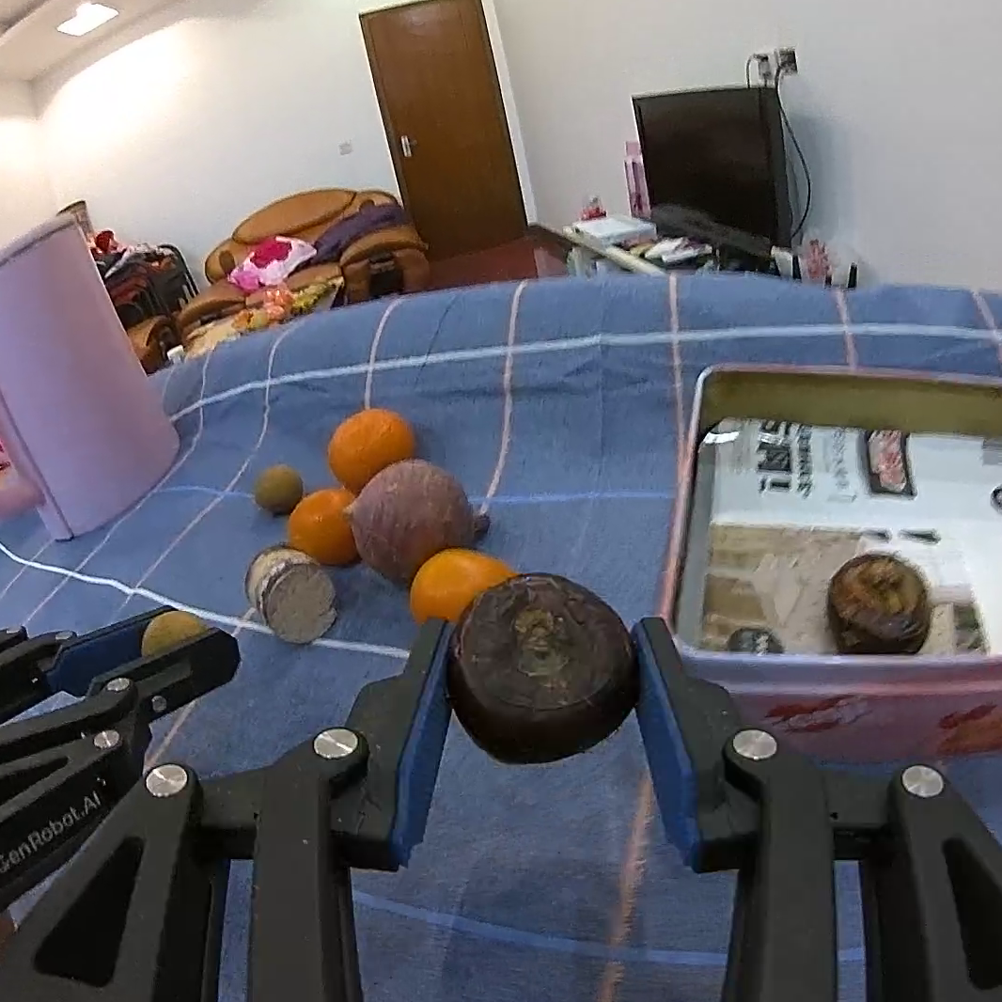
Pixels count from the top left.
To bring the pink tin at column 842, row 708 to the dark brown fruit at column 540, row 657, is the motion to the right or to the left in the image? left
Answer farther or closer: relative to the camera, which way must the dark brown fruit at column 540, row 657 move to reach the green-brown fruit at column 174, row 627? farther
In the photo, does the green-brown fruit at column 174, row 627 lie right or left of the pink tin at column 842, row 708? left
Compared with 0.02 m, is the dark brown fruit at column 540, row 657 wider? yep
